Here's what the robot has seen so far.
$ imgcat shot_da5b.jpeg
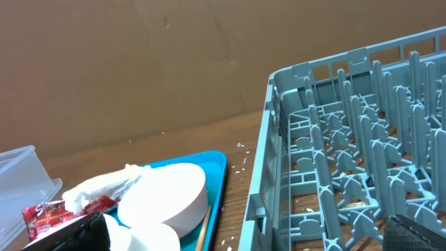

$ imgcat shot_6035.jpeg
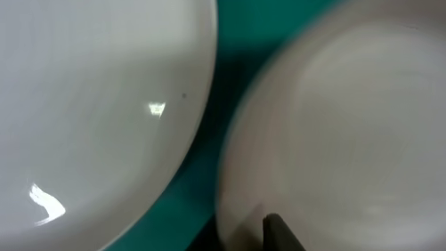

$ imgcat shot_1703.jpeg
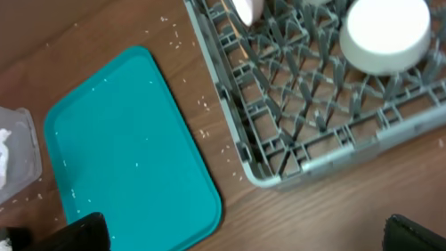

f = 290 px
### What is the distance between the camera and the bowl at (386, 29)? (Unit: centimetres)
It's 36.0 centimetres away.

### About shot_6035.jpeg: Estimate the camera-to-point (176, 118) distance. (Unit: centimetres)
12.0 centimetres or so.

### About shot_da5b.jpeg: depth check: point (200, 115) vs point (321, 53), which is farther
That's point (200, 115).

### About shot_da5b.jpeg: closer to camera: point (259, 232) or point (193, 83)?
It's point (259, 232).

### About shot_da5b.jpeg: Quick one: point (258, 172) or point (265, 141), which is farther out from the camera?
Probably point (265, 141).

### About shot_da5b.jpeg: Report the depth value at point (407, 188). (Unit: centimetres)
Roughly 29.9 centimetres.

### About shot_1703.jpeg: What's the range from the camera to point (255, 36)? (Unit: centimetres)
Around 50.6 centimetres.

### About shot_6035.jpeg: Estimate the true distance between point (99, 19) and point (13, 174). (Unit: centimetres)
About 7.1 centimetres, straight-line.

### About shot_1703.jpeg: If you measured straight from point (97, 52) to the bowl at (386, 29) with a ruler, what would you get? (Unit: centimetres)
About 58.6 centimetres.

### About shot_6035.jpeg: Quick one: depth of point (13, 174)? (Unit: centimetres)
About 12.1 centimetres from the camera.

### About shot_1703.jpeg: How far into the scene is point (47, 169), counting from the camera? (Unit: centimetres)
The camera is 64.9 centimetres from point (47, 169).

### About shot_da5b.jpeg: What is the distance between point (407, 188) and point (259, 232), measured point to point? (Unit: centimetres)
Roughly 19.4 centimetres.

